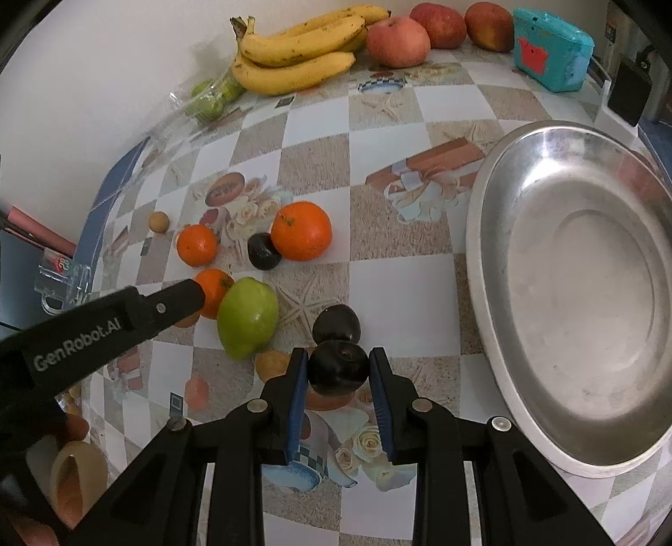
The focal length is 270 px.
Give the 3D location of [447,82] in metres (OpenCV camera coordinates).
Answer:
(0.113, -0.196, 0.203)

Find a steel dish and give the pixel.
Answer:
[576, 293]

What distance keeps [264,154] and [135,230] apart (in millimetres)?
228

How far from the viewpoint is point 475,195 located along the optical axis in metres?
0.127

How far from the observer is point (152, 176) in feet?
1.063

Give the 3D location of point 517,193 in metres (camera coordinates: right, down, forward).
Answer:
(0.120, -0.054, 0.141)

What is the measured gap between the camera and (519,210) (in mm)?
142

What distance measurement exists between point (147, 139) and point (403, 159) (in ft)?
1.925

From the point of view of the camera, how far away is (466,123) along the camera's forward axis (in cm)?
18.0

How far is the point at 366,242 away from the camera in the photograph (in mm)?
175

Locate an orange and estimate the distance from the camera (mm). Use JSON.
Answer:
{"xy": [215, 289], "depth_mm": 167}

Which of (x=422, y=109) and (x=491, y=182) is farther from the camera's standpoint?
(x=422, y=109)

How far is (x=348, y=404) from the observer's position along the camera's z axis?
142mm

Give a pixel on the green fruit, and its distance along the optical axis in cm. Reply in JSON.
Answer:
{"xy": [248, 317], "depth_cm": 14.9}

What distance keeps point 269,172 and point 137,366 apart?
243 mm

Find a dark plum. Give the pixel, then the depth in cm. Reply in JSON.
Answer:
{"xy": [338, 369], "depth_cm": 10.9}

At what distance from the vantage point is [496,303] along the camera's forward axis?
118 mm

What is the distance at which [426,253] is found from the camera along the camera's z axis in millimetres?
158

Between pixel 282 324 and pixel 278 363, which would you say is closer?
pixel 278 363

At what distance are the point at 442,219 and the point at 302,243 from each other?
0.300ft
